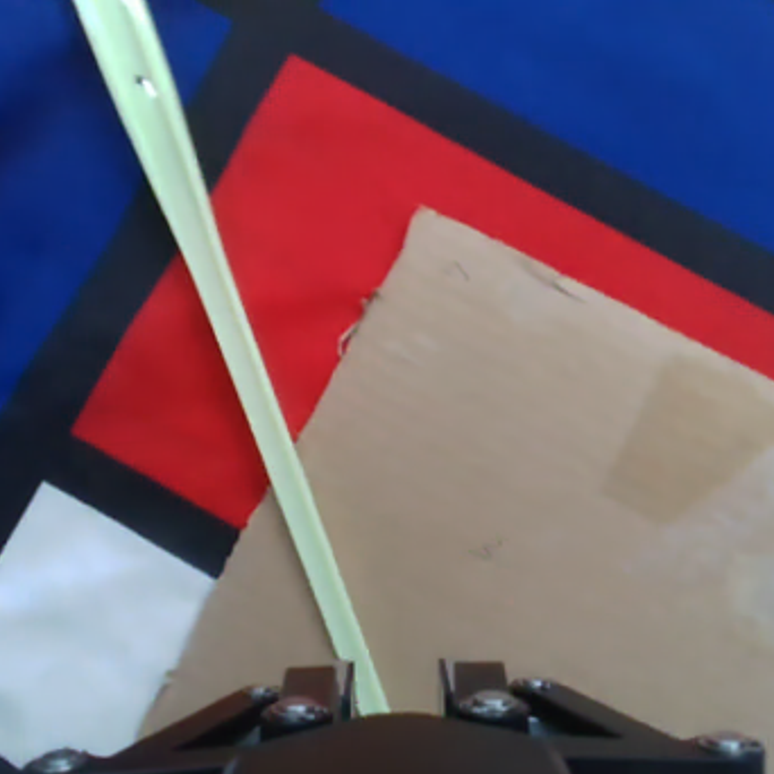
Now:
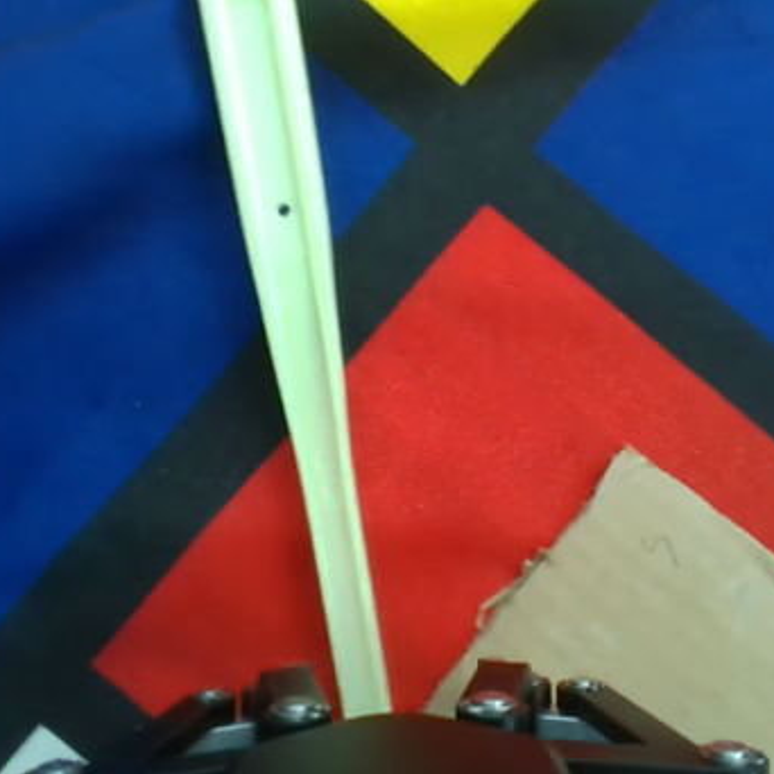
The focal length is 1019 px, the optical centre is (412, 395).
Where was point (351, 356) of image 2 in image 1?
[213, 185]
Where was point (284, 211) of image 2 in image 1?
[139, 80]
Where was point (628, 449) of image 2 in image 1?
[423, 209]
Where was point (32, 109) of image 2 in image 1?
out of view
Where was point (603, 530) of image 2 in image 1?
[413, 268]
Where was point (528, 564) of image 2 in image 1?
[364, 302]
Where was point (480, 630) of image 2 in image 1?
[341, 356]
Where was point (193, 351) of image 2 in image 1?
[100, 200]
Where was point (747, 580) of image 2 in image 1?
[520, 282]
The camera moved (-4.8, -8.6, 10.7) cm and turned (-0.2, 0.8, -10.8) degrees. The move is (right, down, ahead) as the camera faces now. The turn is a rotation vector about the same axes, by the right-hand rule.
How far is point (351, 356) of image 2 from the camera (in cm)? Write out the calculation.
Match in image 1: (213, 185)
Lens distortion: small
Corrected for the turn = (213, 185) rotated by (0.2, -0.8, 10.8) degrees = (242, 146)
Parallax in y = 146 - 356 = -210 px
Pixels from centre = 146 - 395 = -249 px
Depth = (focal length * move down - pixels from centre * move ahead) / parallax = (1019 * (-8.6) - (-249) * 10.7) / (-210) = (-8763.4 - (-2664.3)) / (-210) = -6099.1 / (-210) = 29.0 cm
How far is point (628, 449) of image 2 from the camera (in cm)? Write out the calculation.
Match in image 1: (423, 209)
Lens distortion: small
Corrected for the turn = (423, 209) rotated by (0.2, -0.8, 10.8) degrees = (444, 209)
Parallax in y = 209 - 449 = -240 px
Pixels from centre = 209 - 395 = -186 px
Depth = (focal length * move down - pixels from centre * move ahead) / parallax = (1019 * (-8.6) - (-186) * 10.7) / (-240) = (-8763.4 - (-1990.2)) / (-240) = -6773.2 / (-240) = 28.2 cm
